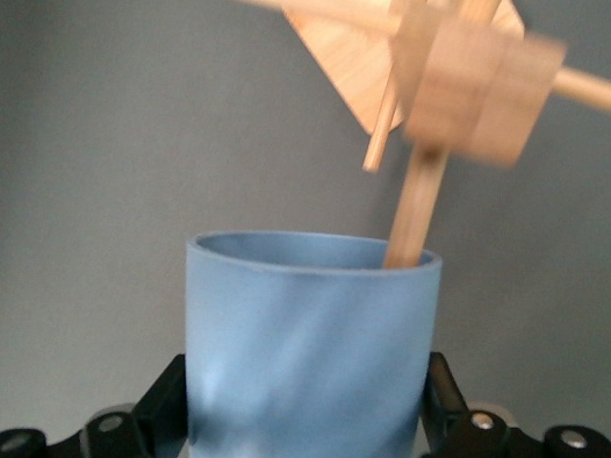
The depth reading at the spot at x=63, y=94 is 19 in.
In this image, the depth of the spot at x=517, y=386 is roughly 22 in.
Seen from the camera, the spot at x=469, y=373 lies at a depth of 22 in.
